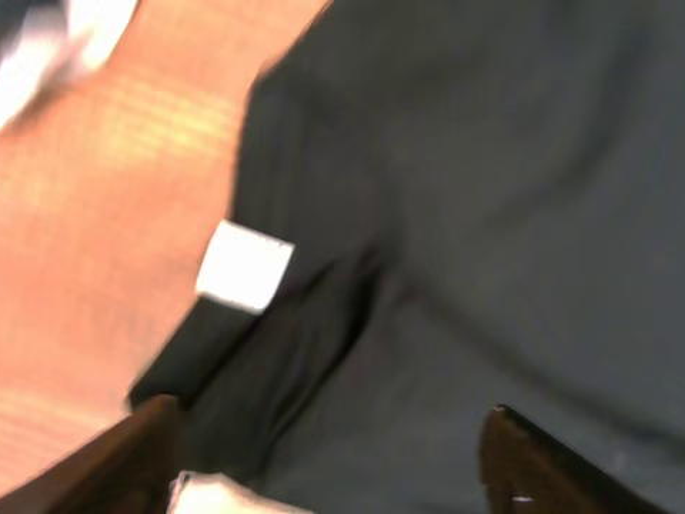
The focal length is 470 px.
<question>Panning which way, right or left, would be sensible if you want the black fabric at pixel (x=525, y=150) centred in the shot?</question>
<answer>Right</answer>
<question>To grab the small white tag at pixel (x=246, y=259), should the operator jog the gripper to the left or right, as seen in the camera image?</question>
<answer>Left</answer>
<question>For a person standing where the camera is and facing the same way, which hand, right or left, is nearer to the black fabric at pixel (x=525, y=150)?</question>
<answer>Right</answer>
